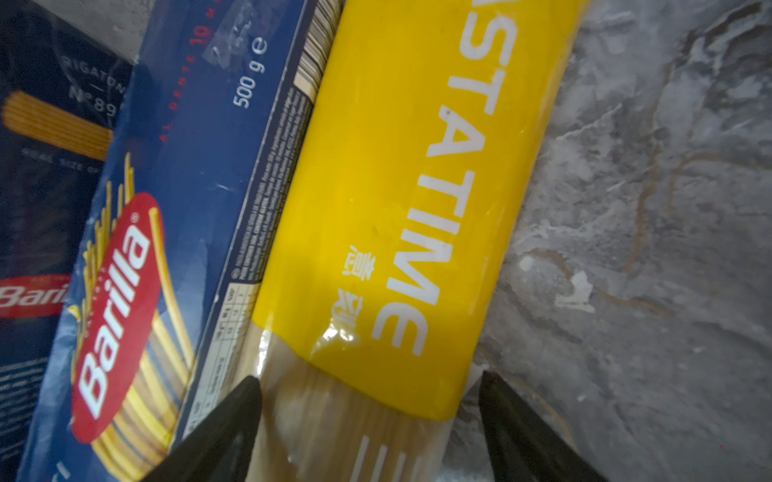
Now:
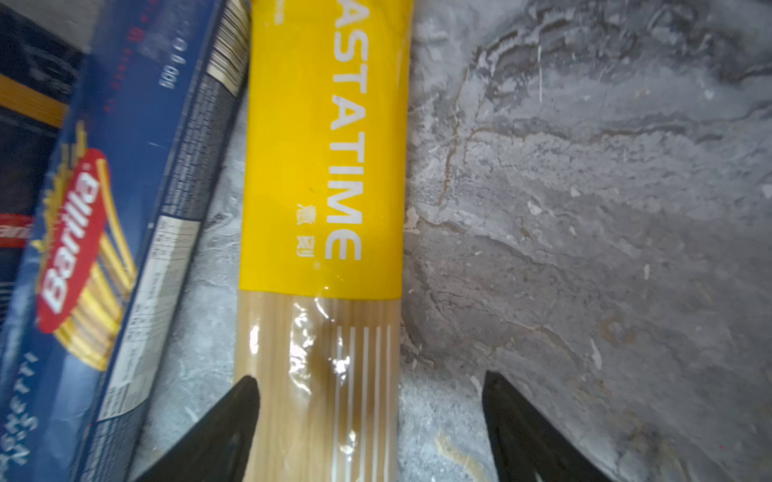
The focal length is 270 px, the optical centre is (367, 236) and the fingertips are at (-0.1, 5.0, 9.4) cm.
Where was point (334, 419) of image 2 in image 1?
out of view
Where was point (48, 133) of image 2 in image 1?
[89, 169]
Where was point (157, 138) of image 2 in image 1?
[226, 179]
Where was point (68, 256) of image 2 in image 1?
[110, 340]
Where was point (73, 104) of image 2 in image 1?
[119, 130]
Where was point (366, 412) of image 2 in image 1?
out of view
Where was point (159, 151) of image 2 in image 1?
[230, 196]
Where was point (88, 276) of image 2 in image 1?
[135, 370]
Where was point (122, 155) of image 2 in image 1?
[181, 203]
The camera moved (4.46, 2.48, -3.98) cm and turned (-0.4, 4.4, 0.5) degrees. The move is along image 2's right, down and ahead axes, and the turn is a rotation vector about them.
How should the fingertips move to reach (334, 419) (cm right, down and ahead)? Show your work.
Same point in image 1: out of view, so can't triangulate
Depth by eye ≈ 11.3 cm
Right of the camera ≈ -1.4 cm
Down from the camera ≈ 7.2 cm
From the fingertips = (right, down, depth) - fingertips = (-1.4, 7.2, 11.3) - (-0.1, 5.0, 9.4) = (-1.3, 2.2, 1.9) cm
Would closing now pinch that exact spot? no
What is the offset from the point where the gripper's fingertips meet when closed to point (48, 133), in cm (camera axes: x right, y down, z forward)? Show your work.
Same point in image 1: (89, 169)
Lens distortion: small, but non-square pixels can throw off triangulation
Depth by eye ≈ 13.9 cm
Right of the camera ≈ -16.5 cm
Down from the camera ≈ -5.0 cm
From the fingertips = (right, down, depth) - fingertips = (-16.5, -5.0, 13.9) - (-0.1, 5.0, 9.4) = (-16.4, -10.0, 4.5) cm
Would closing now pinch that exact spot? no
